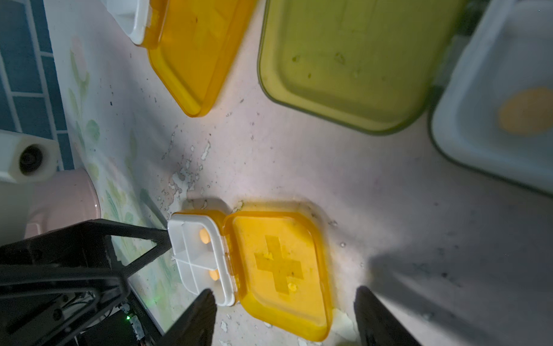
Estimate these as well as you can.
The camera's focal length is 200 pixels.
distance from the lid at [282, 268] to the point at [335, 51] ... 11.5 cm
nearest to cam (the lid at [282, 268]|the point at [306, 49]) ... the point at [306, 49]
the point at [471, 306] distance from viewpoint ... 7.7 cm
